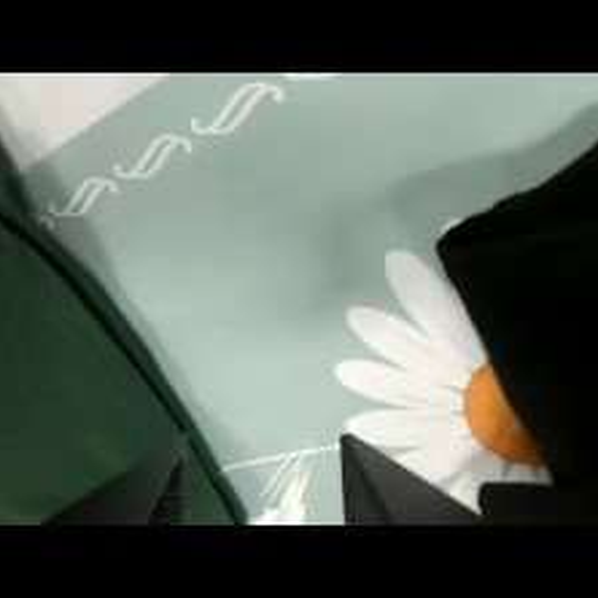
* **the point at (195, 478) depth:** 259 mm
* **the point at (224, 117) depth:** 201 mm
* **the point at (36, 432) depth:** 289 mm
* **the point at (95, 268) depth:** 244 mm
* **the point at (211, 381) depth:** 243 mm
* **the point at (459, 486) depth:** 217 mm
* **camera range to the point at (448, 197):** 184 mm
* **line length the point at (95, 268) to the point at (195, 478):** 98 mm
